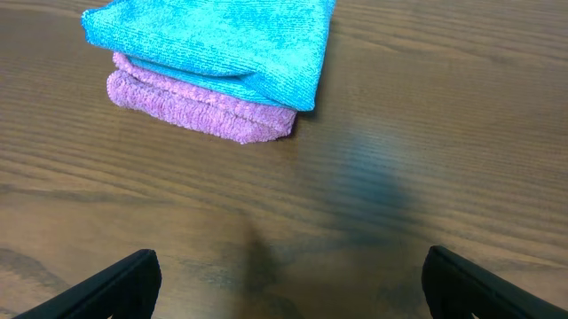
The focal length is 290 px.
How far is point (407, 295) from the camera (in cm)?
16.8
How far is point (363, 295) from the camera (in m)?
0.168
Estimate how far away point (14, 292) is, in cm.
17.2
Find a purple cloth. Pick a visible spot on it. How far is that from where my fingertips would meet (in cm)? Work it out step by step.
Where the fingertips would meet: at (283, 262), depth: about 9.5 cm
Purple cloth: at (193, 107), depth: about 21.5 cm
Ahead = object depth - fingertip depth = 21.5 - 9.5 = 12.0 cm
Right of the fingertips: about -6.8 cm
Down from the fingertips: about -7.3 cm
Distance = sqrt(ahead^2 + right^2 + down^2) = sqrt(12.0^2 + (-6.8)^2 + (-7.3)^2) = 15.6 cm
